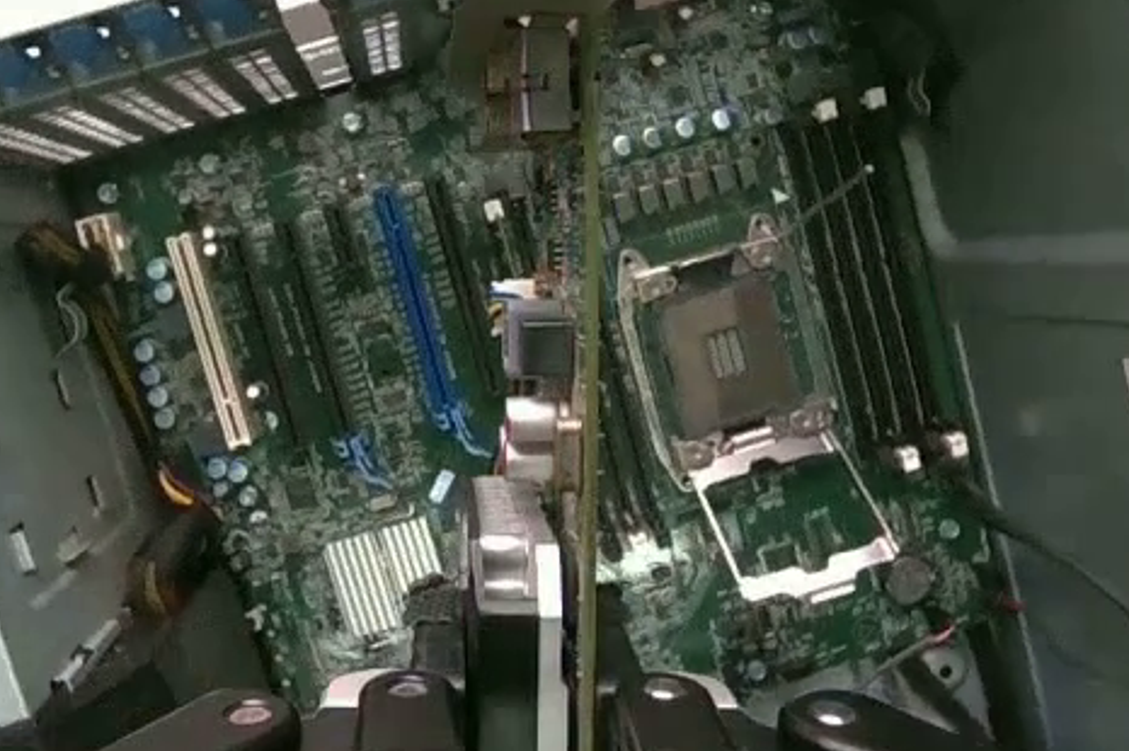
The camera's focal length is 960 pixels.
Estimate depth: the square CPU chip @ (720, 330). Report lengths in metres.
Approximately 0.389 metres.
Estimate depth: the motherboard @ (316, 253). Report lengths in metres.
Approximately 0.382 metres.
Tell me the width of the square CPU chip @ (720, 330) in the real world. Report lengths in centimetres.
Approximately 4.8 centimetres.
